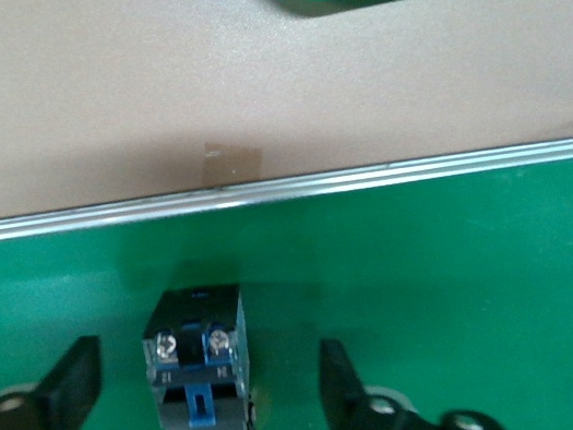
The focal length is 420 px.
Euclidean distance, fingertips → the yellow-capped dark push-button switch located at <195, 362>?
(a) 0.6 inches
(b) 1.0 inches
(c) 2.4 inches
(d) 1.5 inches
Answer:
d
